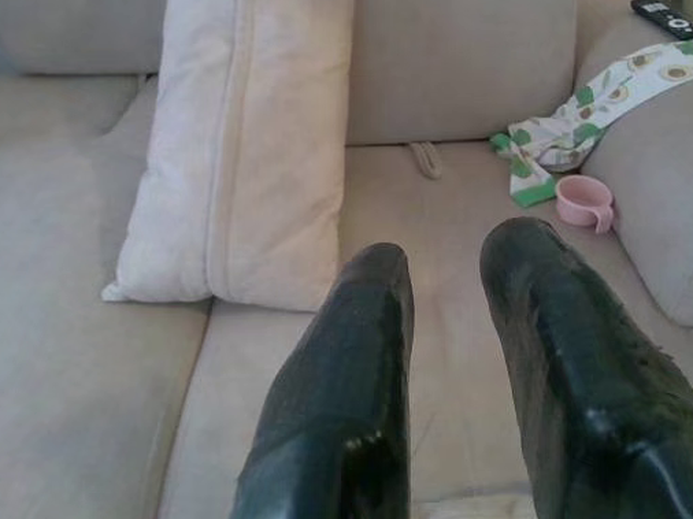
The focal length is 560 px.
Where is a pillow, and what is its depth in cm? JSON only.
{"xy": [241, 185], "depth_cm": 63.5}
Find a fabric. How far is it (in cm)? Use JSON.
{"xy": [555, 144], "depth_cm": 86.5}
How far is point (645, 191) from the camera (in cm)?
71.1
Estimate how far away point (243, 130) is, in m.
0.65
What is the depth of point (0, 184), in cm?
87.2
